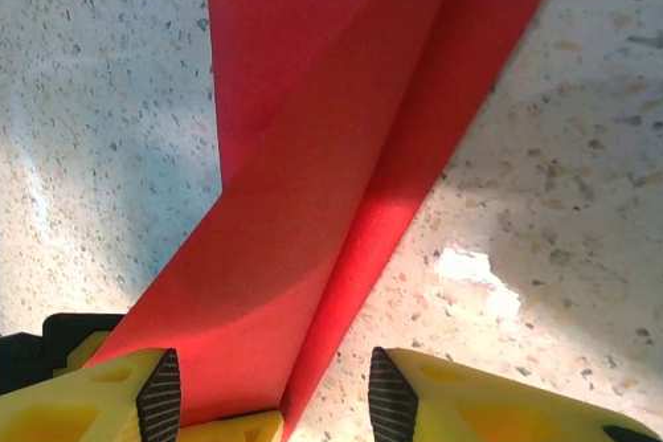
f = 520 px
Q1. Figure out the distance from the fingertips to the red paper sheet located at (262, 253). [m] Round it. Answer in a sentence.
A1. Measured at the fingertips, my distance to the red paper sheet located at (262, 253) is 0.03 m.

